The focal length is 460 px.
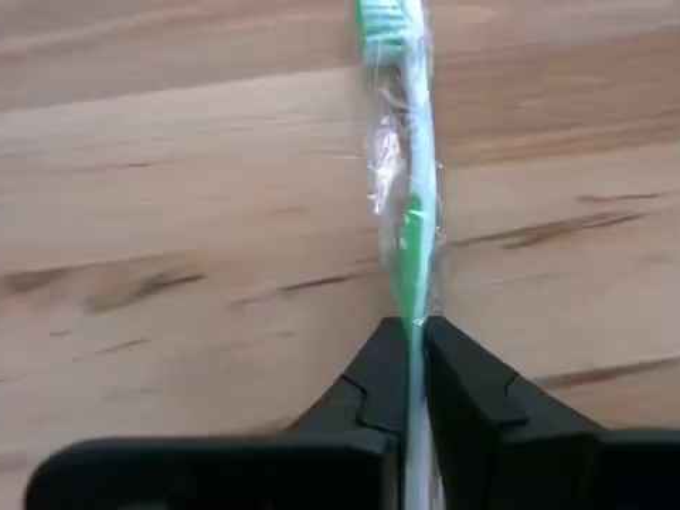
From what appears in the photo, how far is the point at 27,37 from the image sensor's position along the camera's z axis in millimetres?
131

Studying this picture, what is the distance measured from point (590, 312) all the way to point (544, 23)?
0.248 ft

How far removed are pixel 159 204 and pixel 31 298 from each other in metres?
0.04

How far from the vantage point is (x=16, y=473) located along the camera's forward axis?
0.12 m

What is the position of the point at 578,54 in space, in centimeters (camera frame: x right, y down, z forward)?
(6.2, -5.2, 11.4)

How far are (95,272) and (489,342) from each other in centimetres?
10.1

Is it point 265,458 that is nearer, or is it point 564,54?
point 265,458

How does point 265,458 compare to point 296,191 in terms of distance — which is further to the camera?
point 296,191

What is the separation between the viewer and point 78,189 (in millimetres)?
125

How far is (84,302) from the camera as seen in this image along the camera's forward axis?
0.12 metres

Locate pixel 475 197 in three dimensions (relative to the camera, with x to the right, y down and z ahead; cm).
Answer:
(3.4, -1.4, 11.3)

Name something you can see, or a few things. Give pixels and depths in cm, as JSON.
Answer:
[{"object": "green wrapped toothbrush", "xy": [403, 170], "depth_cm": 10.7}]

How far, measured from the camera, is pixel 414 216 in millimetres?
103

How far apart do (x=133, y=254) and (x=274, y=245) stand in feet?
0.12

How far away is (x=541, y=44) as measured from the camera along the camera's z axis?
4.53 inches

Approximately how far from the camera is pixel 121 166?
12.4 cm

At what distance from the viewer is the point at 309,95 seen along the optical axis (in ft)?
0.40

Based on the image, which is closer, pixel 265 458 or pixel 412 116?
pixel 265 458
